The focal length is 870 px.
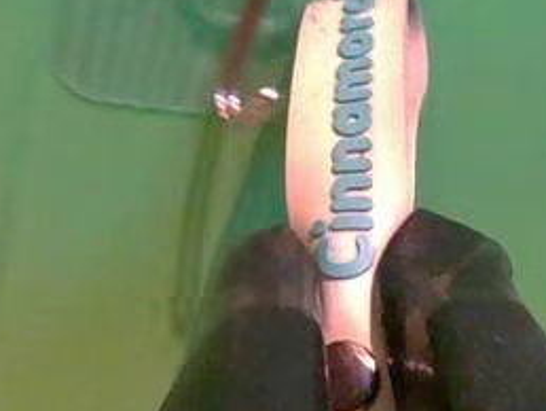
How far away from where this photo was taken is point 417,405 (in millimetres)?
74

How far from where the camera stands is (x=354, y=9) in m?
0.10

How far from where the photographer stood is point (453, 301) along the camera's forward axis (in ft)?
0.25

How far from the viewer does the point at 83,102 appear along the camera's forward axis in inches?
4.21

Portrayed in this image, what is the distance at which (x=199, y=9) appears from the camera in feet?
0.34

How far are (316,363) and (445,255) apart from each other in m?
0.02

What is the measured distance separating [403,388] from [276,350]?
0.047 feet

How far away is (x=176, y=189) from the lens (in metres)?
0.12

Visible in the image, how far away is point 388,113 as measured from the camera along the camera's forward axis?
0.10 metres

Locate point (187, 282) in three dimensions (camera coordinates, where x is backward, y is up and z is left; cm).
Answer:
(-13.2, -1.2, 1.3)

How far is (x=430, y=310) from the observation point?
7.7 cm

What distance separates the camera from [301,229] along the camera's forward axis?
0.10m

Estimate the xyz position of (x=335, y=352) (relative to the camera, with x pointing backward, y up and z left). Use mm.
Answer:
(-86, -15, -6)

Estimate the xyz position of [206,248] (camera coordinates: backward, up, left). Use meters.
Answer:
(-0.127, -0.006, 0.010)
